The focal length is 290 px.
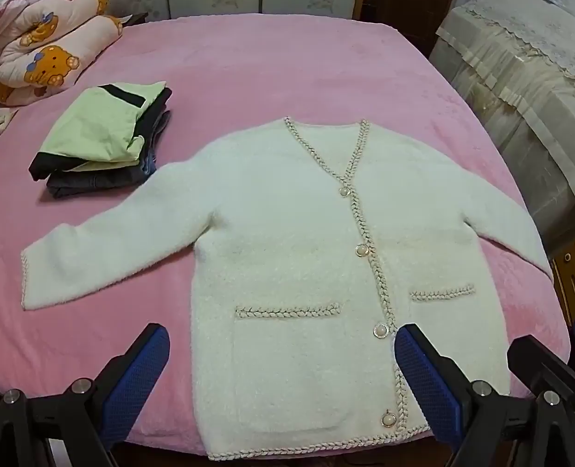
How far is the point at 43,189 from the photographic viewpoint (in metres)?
0.51

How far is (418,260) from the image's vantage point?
0.47 meters

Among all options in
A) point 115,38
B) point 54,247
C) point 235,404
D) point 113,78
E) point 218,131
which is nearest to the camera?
point 235,404

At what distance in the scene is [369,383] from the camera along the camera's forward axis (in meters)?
0.35

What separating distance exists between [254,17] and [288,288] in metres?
1.40

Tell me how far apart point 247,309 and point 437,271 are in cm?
33.5

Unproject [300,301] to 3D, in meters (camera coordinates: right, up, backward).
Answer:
(0.020, -0.100, -0.414)

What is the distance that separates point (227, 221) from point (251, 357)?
22.3cm

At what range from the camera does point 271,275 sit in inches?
17.04

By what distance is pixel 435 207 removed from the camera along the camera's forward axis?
53.3 cm

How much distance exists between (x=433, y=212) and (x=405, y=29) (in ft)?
9.24

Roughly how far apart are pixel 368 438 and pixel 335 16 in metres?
2.46

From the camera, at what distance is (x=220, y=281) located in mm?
421

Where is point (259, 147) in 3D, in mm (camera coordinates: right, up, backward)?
(-57, 182, -584)

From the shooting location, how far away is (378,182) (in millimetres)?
556

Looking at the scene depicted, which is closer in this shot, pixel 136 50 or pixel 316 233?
pixel 316 233

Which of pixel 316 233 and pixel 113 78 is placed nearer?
pixel 316 233

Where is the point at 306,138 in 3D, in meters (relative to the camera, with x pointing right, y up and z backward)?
(0.043, 0.210, -0.609)

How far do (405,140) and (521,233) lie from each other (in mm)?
383

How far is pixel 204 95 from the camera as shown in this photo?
0.71 meters

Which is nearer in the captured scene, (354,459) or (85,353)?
(85,353)

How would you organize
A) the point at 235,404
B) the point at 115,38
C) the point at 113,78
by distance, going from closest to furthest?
1. the point at 235,404
2. the point at 113,78
3. the point at 115,38

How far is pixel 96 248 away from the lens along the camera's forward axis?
434 millimetres
